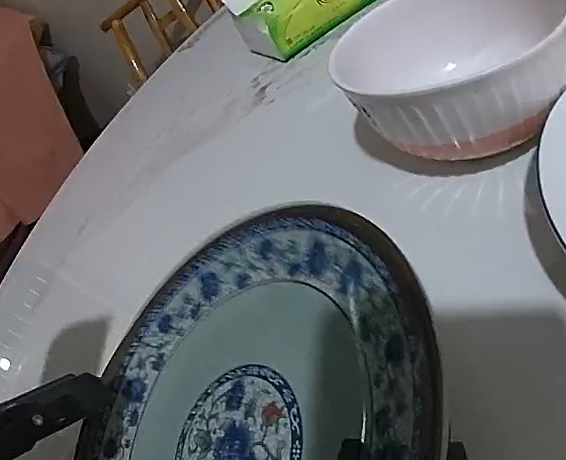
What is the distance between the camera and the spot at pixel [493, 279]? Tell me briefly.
Looks like 16.9 centimetres.
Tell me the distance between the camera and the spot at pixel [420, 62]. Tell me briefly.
About 24.5 centimetres.
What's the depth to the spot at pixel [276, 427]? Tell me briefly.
It's about 15.7 centimetres away.
